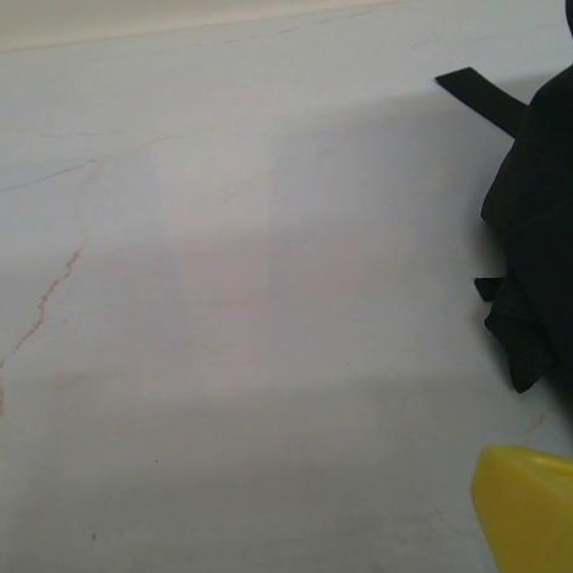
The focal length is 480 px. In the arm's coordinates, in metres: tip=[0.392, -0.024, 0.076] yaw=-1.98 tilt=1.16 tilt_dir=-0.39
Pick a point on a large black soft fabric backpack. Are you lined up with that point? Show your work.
Large black soft fabric backpack: pixel (549, 201)
Spot straight below the gripper: (243, 549)
Offset right in the picture ≈ 0.105 m
Offset up in the picture ≈ 0.090 m
Picture right, in the arm's axes = (cos(yaw), sin(yaw)) = (cos(-1.98), sin(-1.98)) = (-0.398, -0.917)
Picture up, in the arm's axes = (-sin(yaw), cos(yaw)) = (0.917, -0.398)
Move = offset right × picture right + offset up × picture up = 0.105 × (-0.398, -0.917) + 0.090 × (0.917, -0.398) = (0.041, -0.132) m
New position = tip + move = (0.392, -0.024) + (0.041, -0.132) = (0.433, -0.156) m
Length of the move = √(0.041² + (-0.132)²) = 0.138 m
Lined up (within 0.02 m)? 0.138 ≥ 0.02, so no
